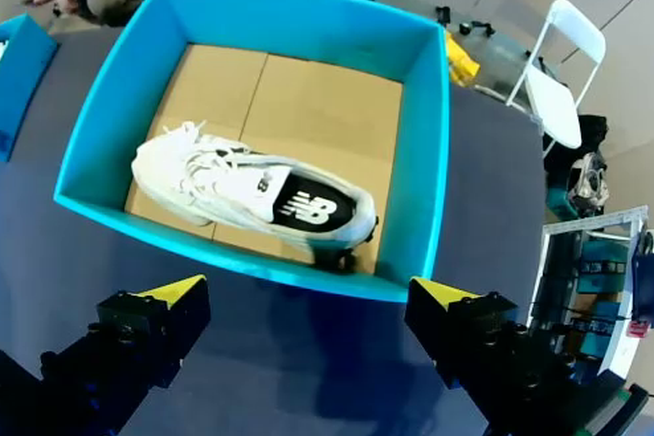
To separate the shoe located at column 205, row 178 from the shoebox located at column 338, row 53 by inserting the gripper between them, on which side of the shoebox does it enter in the image, left or right?
Left
To drag the shoe away from the shoebox, should I pull it leftward in the picture?
Yes
After rotating the image 180 degrees, would the shoebox be shown lower than the shoe?
Yes
